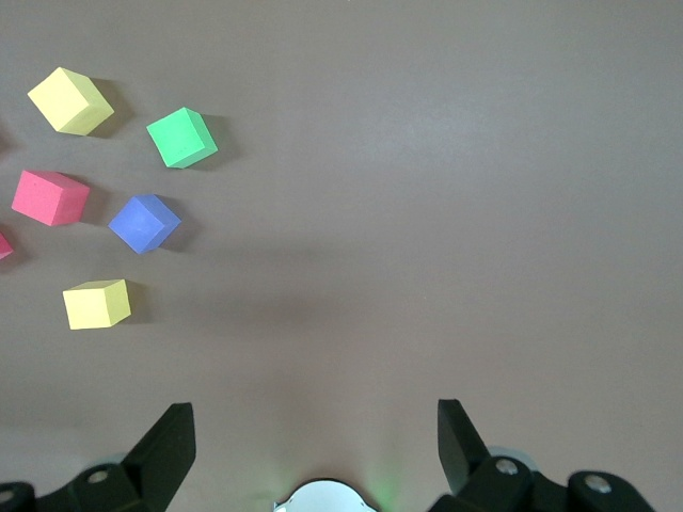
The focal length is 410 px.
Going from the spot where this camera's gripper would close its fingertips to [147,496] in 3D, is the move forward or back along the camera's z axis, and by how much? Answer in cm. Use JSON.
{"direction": "back", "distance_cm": 4.9}

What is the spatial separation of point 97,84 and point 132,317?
1.187ft

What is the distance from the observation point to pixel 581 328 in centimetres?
65.9

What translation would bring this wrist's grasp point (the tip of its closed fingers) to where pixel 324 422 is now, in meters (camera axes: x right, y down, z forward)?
(-0.021, 0.222, 0.538)

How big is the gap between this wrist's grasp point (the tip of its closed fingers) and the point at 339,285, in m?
0.492

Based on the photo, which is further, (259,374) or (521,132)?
(259,374)

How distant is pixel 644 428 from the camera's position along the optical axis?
0.689 metres

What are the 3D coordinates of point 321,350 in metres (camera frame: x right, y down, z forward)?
(-0.036, 0.152, 0.677)

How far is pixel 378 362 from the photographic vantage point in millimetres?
679

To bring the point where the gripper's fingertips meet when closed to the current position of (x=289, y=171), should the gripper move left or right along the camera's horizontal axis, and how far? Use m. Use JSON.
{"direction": "left", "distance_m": 0.071}

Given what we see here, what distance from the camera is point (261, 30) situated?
0.588 metres

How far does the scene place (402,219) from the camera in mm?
633

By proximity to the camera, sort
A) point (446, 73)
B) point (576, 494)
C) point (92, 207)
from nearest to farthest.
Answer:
point (576, 494) < point (446, 73) < point (92, 207)

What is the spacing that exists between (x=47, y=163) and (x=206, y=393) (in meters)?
0.441

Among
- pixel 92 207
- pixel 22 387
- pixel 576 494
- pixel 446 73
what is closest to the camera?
pixel 576 494

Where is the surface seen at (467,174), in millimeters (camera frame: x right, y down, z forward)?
(186, -125, 619)

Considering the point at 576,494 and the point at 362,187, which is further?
the point at 362,187

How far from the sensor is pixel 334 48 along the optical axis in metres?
0.590

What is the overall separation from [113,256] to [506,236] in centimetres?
61.9

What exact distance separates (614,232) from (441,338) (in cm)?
31.1

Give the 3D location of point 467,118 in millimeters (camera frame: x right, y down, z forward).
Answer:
(182, -204, 604)

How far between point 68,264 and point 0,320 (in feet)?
0.527

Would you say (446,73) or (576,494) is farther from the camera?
(446,73)

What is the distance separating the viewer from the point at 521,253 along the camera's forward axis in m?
0.639

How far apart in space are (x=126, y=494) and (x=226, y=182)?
575 mm

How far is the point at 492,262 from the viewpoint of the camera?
2.109 ft

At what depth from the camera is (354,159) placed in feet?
2.029
